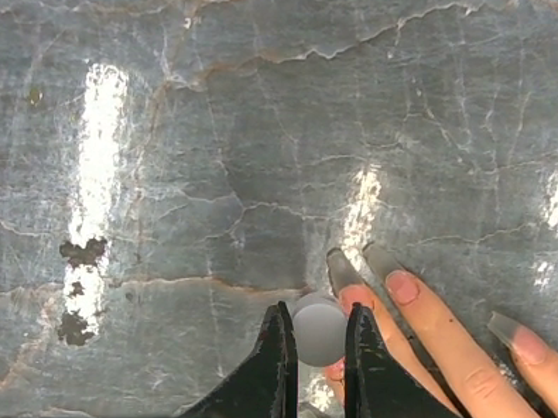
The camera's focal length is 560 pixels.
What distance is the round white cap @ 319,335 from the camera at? 13.4 cm
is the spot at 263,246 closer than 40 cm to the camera yes
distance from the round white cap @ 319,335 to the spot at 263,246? 5.3 cm
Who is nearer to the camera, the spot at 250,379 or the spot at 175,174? the spot at 250,379
